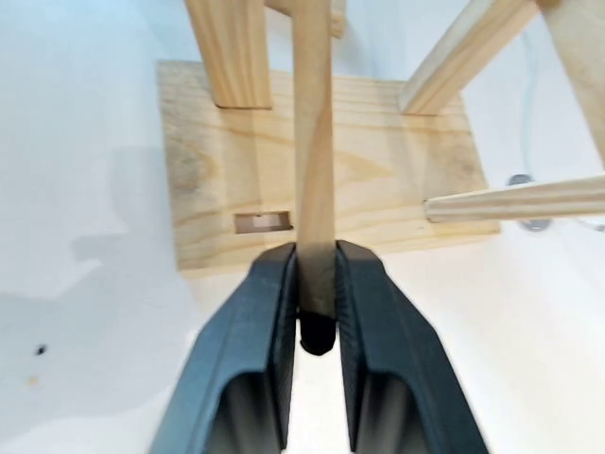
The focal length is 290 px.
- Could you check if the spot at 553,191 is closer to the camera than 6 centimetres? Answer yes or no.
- no
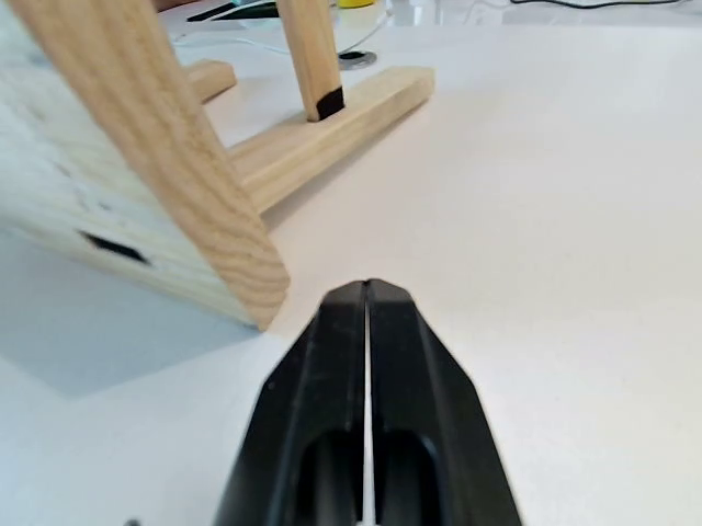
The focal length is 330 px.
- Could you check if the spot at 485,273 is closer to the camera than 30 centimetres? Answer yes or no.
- yes
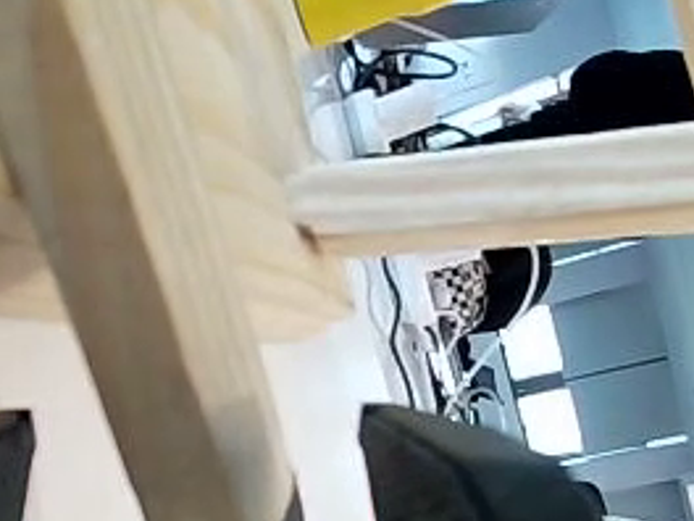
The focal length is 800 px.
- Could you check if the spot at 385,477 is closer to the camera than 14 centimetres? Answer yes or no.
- yes
